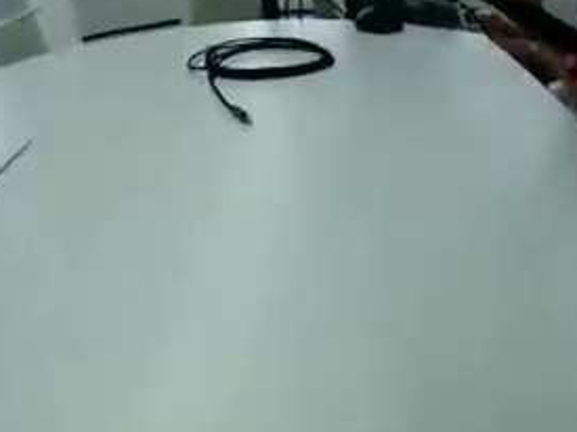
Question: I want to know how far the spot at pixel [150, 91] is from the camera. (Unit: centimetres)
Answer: Roughly 47.6cm.

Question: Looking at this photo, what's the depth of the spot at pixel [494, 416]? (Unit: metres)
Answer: The camera is 0.157m from the spot at pixel [494, 416].

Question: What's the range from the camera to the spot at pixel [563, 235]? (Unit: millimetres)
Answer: 251mm from the camera.

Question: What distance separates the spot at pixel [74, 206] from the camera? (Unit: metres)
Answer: Roughly 0.292m.

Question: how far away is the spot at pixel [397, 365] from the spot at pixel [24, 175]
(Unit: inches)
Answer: Estimated: 13.5in.

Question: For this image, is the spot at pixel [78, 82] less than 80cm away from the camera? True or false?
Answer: True.

